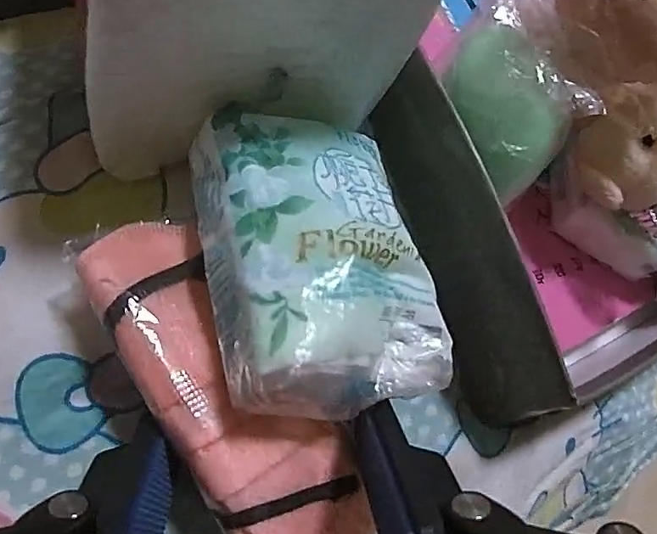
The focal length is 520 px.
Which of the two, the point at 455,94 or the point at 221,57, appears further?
the point at 455,94

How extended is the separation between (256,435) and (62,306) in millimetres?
58

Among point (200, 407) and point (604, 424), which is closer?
point (200, 407)

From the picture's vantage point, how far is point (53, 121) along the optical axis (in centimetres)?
13.0

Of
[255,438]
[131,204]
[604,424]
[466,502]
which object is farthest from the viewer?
[604,424]

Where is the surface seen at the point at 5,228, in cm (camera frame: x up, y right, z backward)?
(1.0, -8.2, -11.5)

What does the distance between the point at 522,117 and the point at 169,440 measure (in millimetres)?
120

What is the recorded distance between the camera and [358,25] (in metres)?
0.104

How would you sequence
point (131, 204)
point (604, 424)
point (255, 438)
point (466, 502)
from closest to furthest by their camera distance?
1. point (466, 502)
2. point (255, 438)
3. point (131, 204)
4. point (604, 424)

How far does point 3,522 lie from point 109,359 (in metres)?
0.048

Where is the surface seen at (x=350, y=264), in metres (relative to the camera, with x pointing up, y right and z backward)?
(0.000, 0.004, -0.104)

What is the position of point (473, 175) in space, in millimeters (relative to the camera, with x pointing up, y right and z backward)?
(24, 39, -134)

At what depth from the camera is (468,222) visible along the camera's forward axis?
0.457ft

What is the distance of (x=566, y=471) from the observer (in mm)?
155

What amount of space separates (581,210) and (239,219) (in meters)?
0.123

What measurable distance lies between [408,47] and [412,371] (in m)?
0.075

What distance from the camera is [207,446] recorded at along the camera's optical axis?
0.097m

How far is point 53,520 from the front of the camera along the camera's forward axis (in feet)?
0.223

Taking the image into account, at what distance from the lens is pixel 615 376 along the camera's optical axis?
0.136 m

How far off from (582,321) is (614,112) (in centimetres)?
7.4

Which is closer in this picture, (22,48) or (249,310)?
(249,310)

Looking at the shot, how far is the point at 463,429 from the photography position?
14.3cm

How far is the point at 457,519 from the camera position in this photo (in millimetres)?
76
